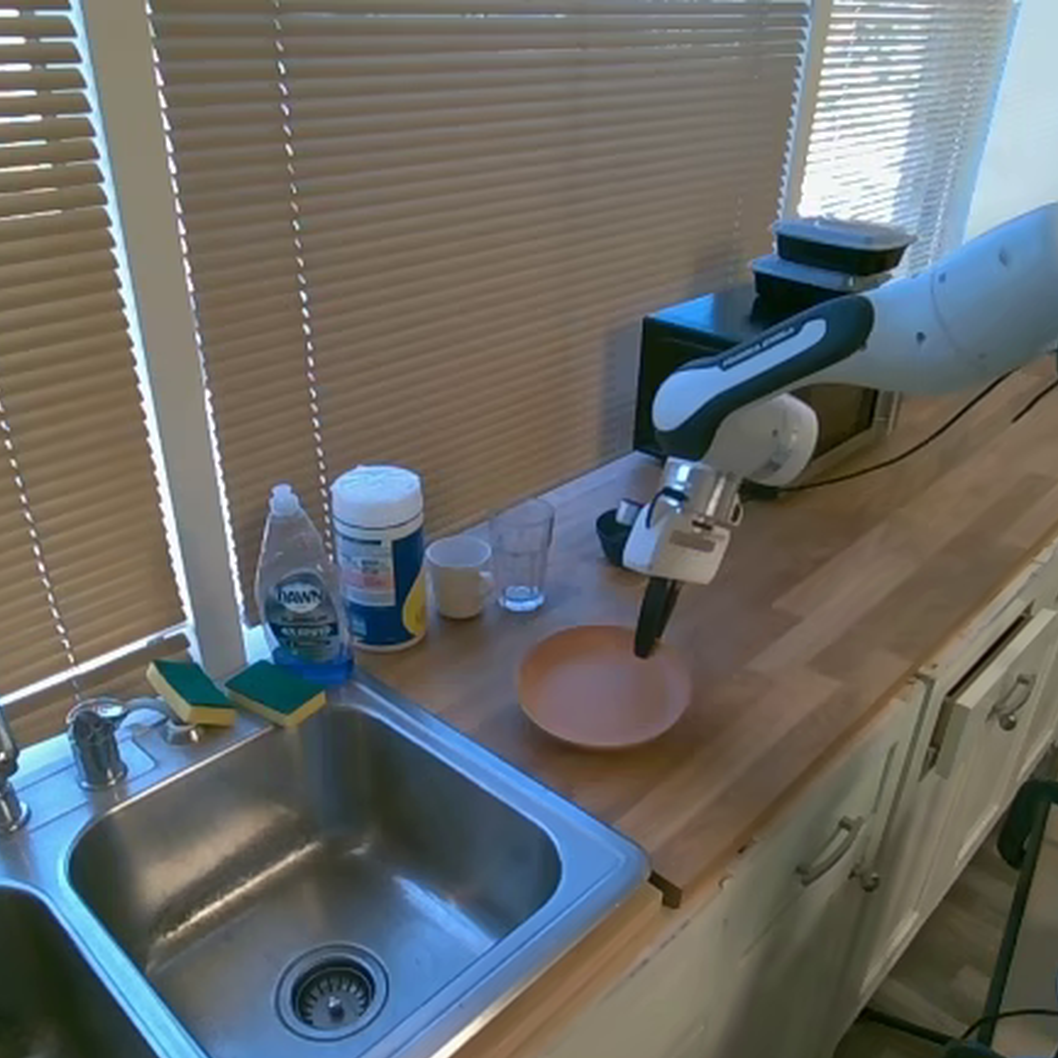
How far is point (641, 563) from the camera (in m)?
1.04
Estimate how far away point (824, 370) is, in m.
0.85
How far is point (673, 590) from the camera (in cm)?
112.8
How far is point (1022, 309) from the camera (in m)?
0.74
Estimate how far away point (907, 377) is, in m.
0.82
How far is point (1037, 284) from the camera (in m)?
0.72
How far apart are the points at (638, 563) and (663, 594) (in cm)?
8.5
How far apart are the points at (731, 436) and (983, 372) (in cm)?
23.2
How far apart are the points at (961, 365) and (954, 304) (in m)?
0.05
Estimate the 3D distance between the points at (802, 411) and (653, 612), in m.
0.27
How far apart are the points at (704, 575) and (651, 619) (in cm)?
10.1
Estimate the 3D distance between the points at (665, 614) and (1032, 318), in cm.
49.8
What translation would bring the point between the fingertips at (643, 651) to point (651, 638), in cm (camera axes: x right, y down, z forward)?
0.5, -1.5, -1.6
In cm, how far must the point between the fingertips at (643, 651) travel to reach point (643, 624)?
3.4
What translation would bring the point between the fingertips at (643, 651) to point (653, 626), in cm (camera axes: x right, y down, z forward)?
0.8, -2.9, -2.0
